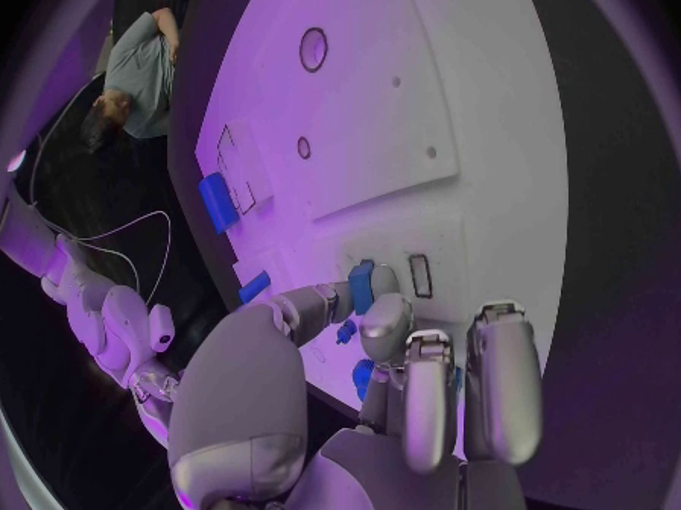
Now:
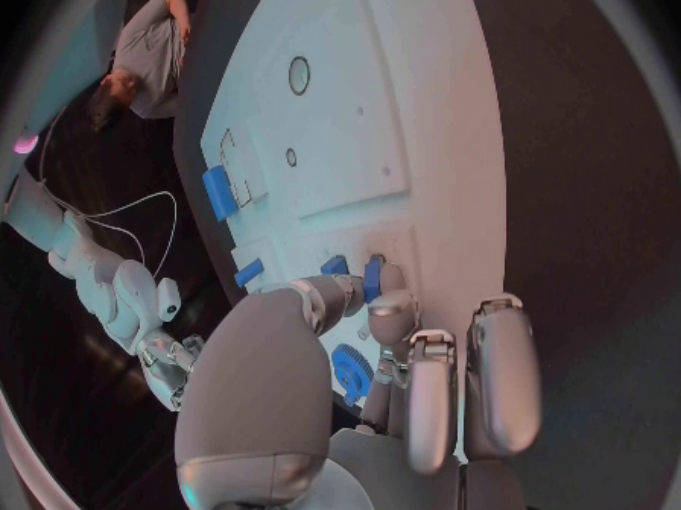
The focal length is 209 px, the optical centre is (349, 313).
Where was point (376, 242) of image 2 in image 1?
[415, 240]
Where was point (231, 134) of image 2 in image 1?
[230, 131]
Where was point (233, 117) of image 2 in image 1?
[231, 115]
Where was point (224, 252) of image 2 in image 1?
[225, 268]
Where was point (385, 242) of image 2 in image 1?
[427, 239]
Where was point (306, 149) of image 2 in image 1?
[322, 136]
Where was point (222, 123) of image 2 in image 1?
[219, 121]
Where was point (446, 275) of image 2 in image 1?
[499, 274]
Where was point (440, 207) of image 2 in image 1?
[494, 194]
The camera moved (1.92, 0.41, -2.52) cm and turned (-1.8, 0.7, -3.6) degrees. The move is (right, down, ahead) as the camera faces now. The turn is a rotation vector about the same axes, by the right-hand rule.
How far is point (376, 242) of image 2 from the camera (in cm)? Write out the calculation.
Same point in image 1: (415, 240)
Lens distortion: too large to triangulate
Estimated depth ≈ 13.2 cm
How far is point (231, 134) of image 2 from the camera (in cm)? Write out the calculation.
Same point in image 1: (230, 131)
Lens distortion: too large to triangulate
Estimated depth ≈ 15.5 cm
